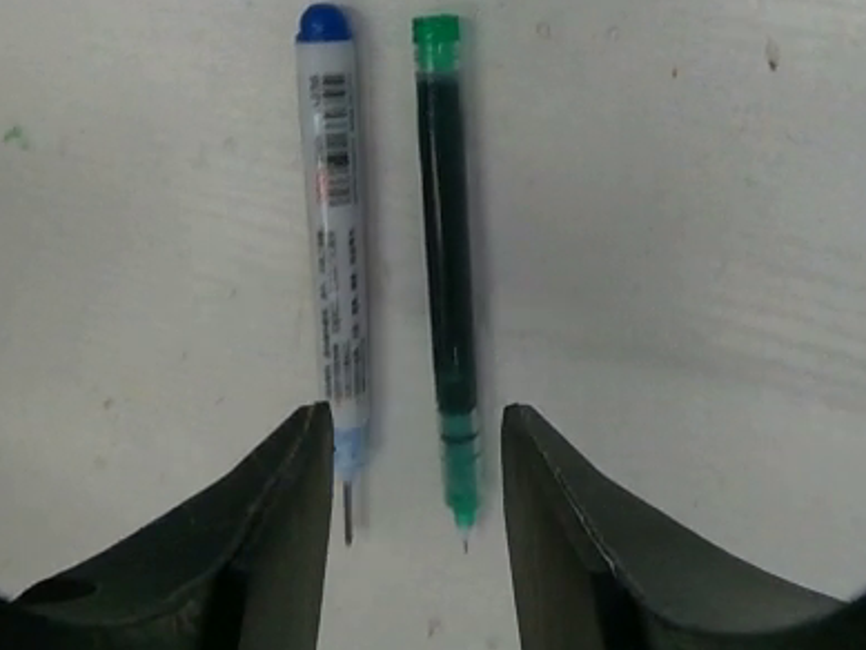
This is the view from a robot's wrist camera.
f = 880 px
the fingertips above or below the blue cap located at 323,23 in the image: below
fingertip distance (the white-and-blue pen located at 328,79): 6 centimeters
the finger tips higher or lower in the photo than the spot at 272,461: higher
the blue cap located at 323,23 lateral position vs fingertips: left by 2 centimeters
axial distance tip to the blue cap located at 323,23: 7 centimeters
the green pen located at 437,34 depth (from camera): 17 centimeters
